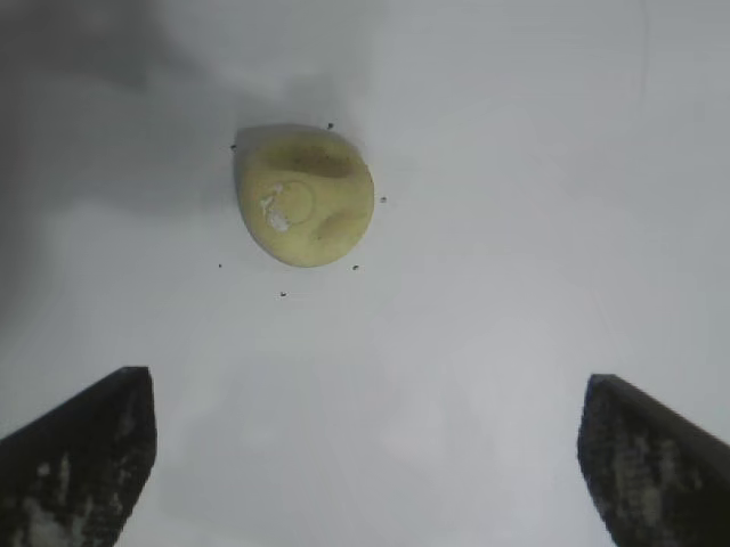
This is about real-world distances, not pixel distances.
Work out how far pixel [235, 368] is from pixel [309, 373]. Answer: 37 millimetres.
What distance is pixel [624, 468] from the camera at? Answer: 105 millimetres.
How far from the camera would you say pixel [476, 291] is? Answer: 298 millimetres.
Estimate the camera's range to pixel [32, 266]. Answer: 290 millimetres.
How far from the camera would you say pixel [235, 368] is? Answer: 296 millimetres.
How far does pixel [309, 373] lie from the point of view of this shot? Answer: 298 millimetres.
